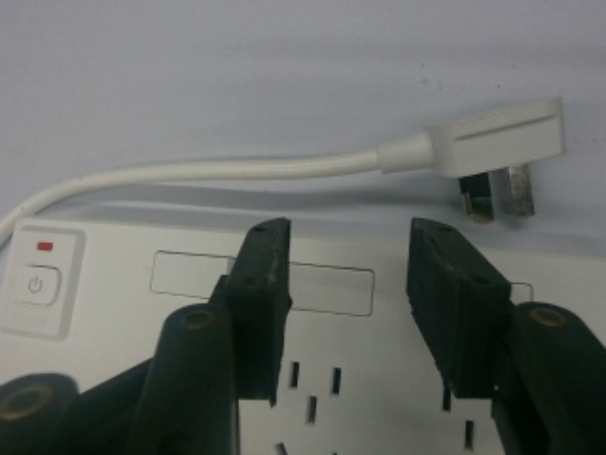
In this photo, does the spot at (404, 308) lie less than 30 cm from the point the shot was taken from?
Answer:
yes
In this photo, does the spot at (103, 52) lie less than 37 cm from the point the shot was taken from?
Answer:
yes
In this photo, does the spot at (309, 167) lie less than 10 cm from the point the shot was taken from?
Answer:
no
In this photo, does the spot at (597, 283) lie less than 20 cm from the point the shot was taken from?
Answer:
yes
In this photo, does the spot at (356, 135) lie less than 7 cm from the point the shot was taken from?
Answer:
no
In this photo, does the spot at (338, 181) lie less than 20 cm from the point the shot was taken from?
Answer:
yes
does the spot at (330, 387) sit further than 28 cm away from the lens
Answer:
no
